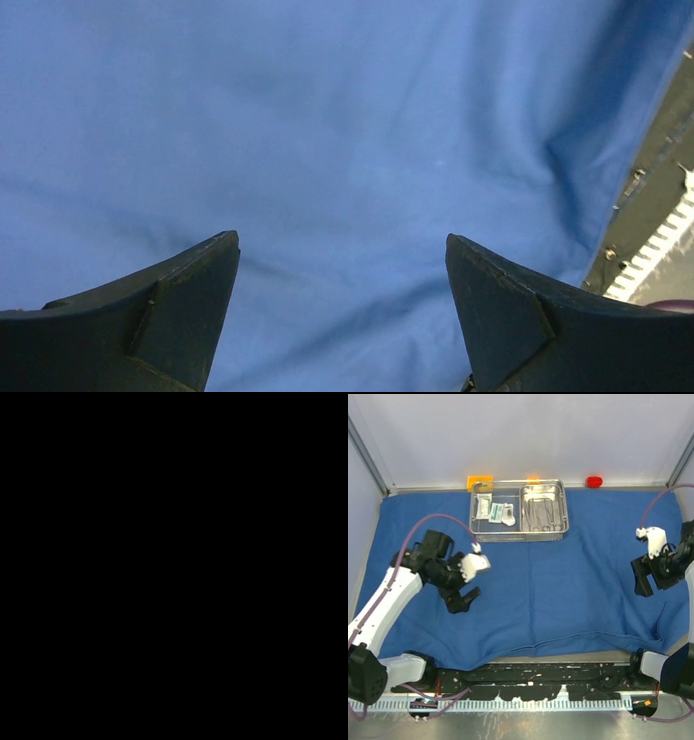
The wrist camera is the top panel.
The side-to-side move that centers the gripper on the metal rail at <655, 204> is 0.25 m right.
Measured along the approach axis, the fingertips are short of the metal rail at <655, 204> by 0.09 m.
